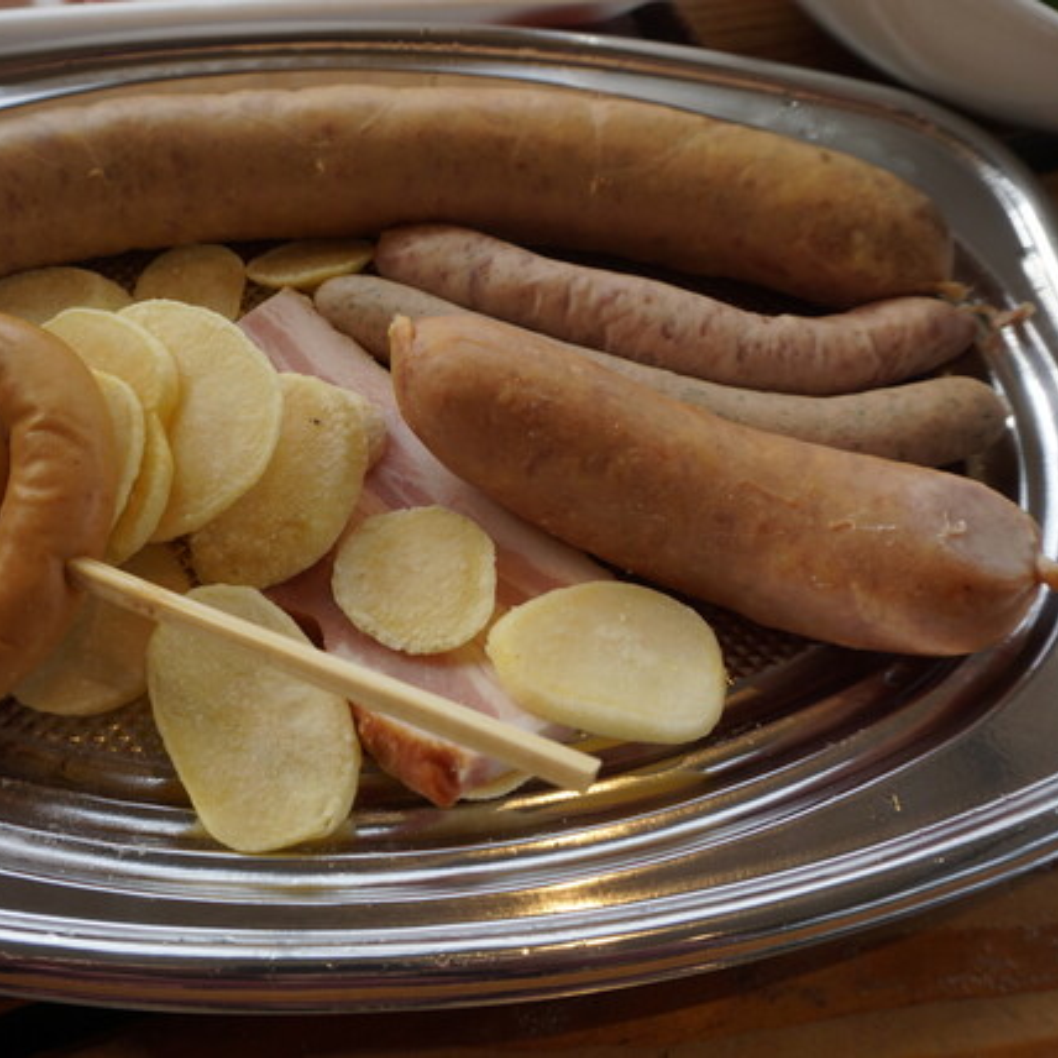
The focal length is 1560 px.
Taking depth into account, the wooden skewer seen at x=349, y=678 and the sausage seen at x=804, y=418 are 12.2 centimetres apart.
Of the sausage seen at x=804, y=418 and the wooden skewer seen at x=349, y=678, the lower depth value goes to the wooden skewer.
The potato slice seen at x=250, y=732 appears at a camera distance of 31.0 centimetres.
